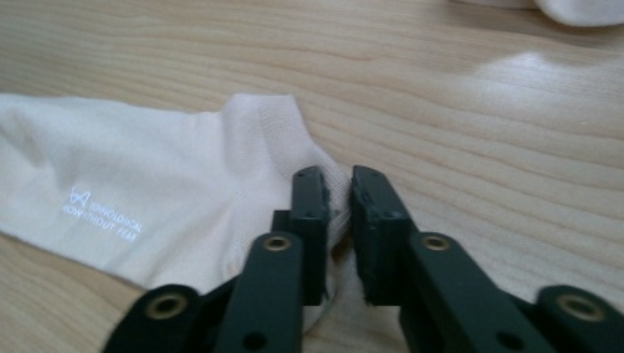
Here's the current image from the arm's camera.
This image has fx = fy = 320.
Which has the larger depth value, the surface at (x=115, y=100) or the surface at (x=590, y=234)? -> The surface at (x=115, y=100).
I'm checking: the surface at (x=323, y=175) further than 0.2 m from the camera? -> No.
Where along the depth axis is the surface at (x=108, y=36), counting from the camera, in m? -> Around 0.197 m.
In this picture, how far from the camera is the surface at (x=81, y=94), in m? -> Around 0.172 m.
